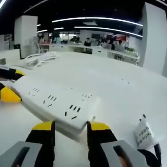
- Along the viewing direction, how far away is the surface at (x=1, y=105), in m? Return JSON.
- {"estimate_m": 0.127}
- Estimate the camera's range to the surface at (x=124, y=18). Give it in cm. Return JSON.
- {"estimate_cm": 289.0}
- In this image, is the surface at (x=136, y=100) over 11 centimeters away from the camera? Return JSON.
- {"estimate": true}
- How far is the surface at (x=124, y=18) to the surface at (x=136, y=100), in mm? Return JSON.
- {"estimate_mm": 4465}
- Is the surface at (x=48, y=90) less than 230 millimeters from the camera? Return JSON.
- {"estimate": true}
